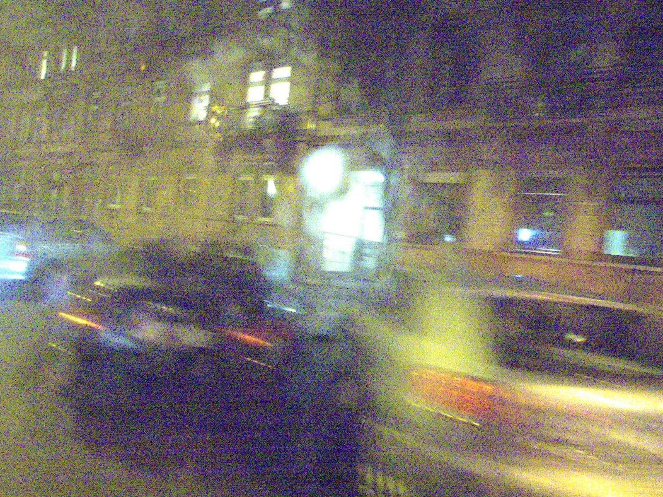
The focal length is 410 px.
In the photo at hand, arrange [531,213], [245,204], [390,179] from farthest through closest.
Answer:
[245,204] → [531,213] → [390,179]

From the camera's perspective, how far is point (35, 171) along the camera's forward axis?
24646 millimetres

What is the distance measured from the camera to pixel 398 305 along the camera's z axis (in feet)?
9.90

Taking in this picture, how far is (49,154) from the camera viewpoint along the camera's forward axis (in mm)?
23133

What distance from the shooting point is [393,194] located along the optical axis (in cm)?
831

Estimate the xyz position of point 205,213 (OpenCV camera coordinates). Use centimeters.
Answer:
(-509, -133, 1662)

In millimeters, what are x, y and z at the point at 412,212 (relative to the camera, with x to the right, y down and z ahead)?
(2372, -1017, 11994)

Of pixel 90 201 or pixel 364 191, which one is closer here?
pixel 364 191

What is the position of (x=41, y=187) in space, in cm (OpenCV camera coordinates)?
(-1677, -340, 2396)

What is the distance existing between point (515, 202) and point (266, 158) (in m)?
8.61

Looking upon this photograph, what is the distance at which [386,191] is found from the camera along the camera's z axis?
8345 mm

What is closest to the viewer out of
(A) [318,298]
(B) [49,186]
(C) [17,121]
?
(A) [318,298]

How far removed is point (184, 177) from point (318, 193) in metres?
7.19

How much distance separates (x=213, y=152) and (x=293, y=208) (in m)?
3.83

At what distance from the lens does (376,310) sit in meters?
4.06

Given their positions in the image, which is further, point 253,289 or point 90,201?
point 90,201

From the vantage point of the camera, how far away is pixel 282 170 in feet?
46.9

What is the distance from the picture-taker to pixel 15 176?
26.5m

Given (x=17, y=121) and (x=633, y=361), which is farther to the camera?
(x=17, y=121)

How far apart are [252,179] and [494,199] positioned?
857cm

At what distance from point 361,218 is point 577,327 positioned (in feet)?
46.0

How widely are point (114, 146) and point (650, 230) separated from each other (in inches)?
887

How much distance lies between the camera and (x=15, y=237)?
6.66 metres
